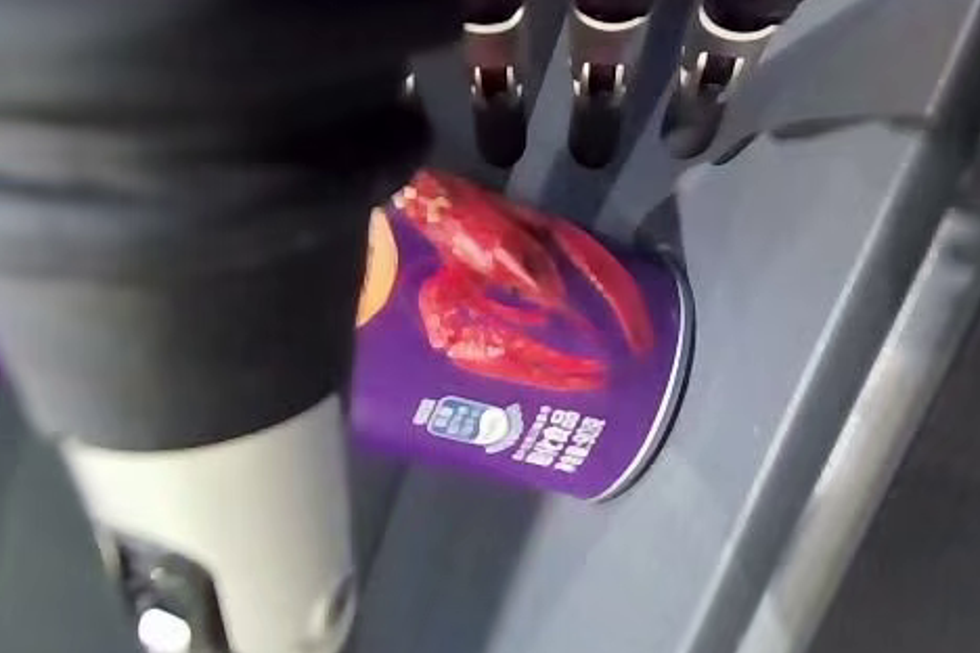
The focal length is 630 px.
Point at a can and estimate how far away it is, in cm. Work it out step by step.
Location: (526, 346)
Edge pixels: (486, 476), (547, 215)
Span in the image = √((547 − 486)² + (476 − 215)²) = 268 px
Actual span ≈ 7.2 cm
Distance from the camera = focal length × actual span ÷ span in the image = 630 × 7.2 ÷ 268 = 16.9 cm
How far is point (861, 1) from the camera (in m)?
0.145
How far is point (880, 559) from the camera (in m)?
0.130
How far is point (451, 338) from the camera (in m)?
0.156
